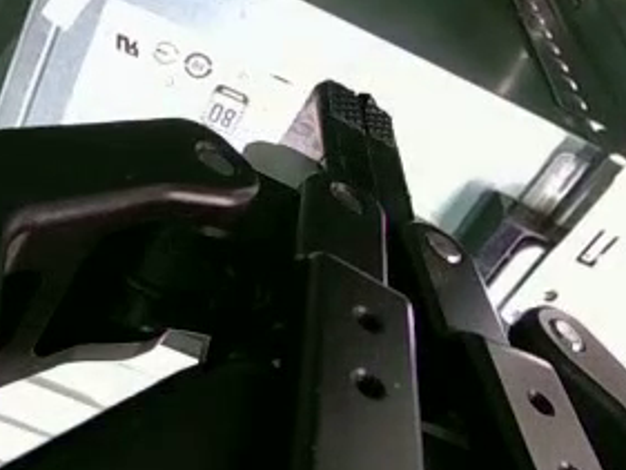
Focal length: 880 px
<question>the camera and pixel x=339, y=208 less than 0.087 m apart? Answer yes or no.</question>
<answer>no</answer>
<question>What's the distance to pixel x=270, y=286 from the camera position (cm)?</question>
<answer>It's about 11.2 cm away.</answer>
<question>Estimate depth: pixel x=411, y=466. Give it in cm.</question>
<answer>Depth: 7.7 cm.</answer>
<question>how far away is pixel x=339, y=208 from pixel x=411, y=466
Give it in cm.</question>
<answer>About 5.1 cm.</answer>
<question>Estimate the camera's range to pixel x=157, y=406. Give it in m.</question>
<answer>Depth: 0.082 m.</answer>
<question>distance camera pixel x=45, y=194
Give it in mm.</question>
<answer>Around 92 mm.</answer>
